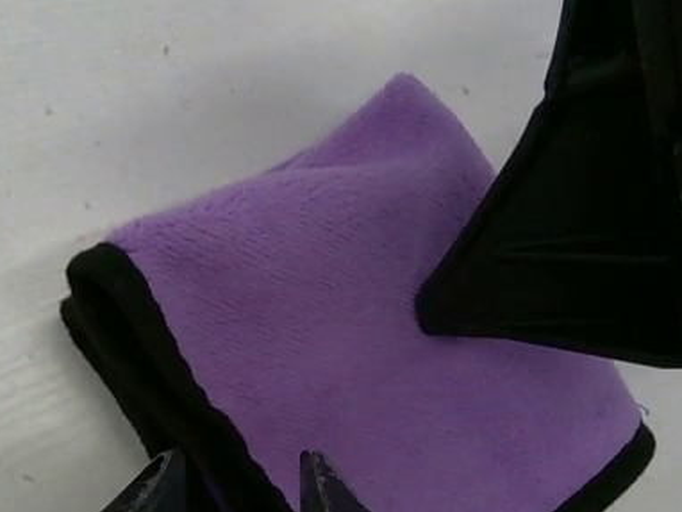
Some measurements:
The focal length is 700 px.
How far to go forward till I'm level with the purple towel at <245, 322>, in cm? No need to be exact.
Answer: 4 centimeters
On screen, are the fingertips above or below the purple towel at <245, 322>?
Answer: below
